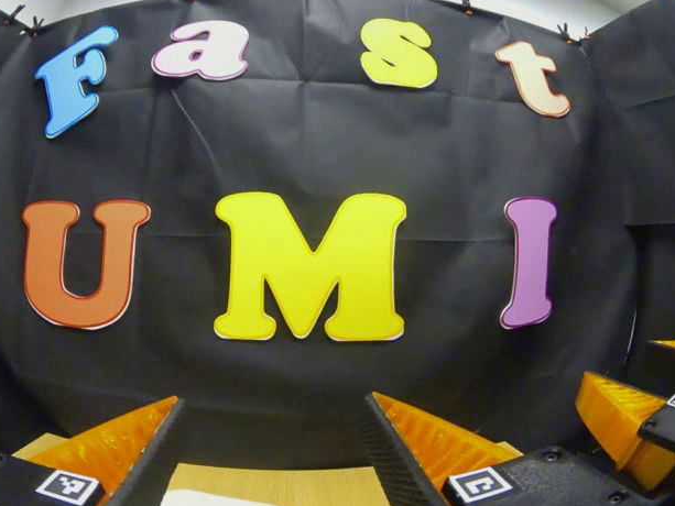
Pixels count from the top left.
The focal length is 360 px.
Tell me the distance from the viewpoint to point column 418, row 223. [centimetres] approximately 61.6cm
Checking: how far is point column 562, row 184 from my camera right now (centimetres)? approximately 64.9cm
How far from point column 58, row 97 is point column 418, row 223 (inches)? approximately 31.1in
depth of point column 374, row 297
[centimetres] approximately 60.1cm
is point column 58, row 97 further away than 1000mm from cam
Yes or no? no
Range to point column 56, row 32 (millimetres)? approximately 461mm
